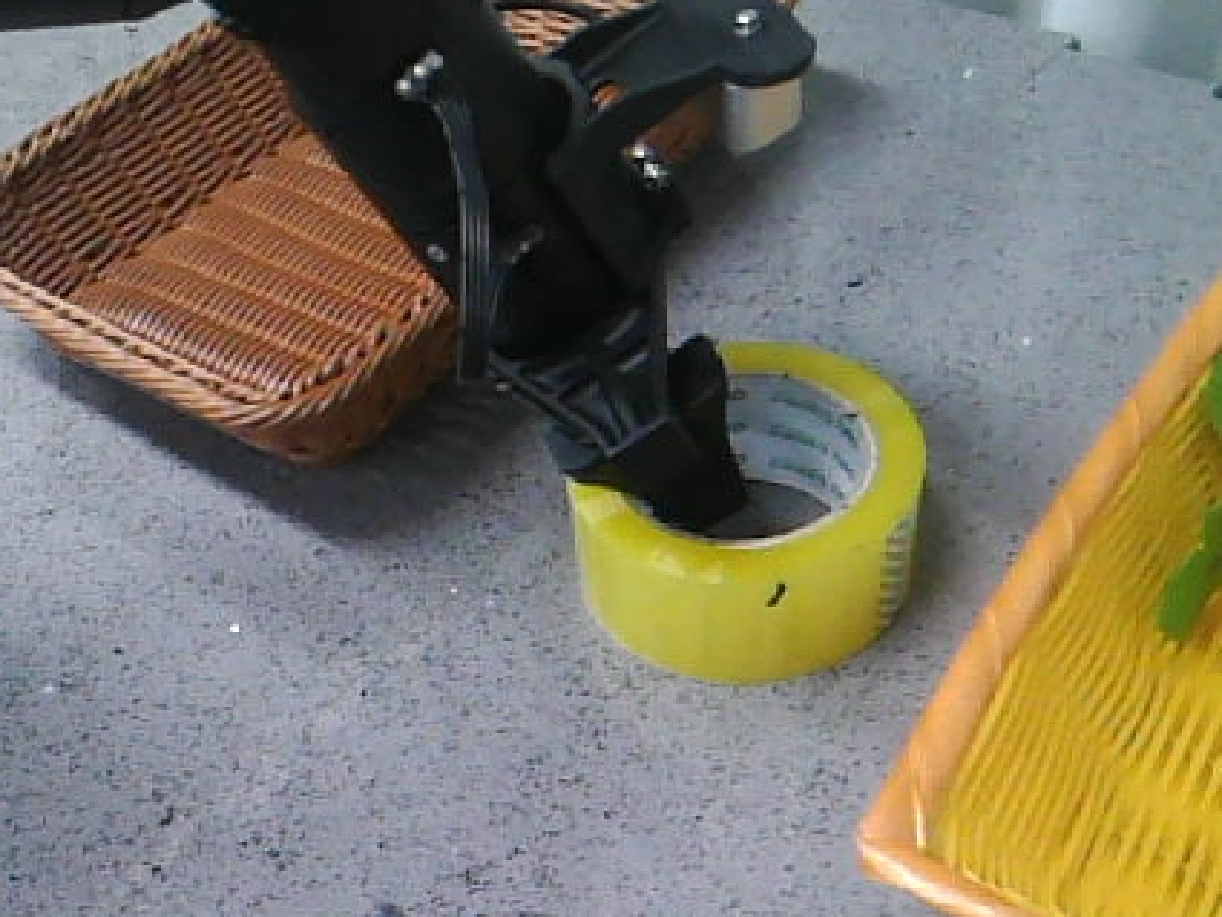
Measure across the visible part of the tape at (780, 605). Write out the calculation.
Real size ≈ 11.7 cm
Edges: (627, 645), (902, 401)
Size in pixels = √((902 − 627)² + (645 − 401)²) = 368 px
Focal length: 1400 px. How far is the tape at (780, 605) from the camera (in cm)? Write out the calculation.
Depth = focal length × real size ÷ size in pixels = 1400 × 11.7 ÷ 368 = 44.5 cm
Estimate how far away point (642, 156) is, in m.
0.389
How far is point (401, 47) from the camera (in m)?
0.339
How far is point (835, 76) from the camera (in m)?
0.665
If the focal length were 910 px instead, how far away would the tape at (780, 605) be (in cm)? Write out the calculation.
Depth = focal length × real size ÷ size in pixels = 910 × 11.7 ÷ 368 = 28.9 cm
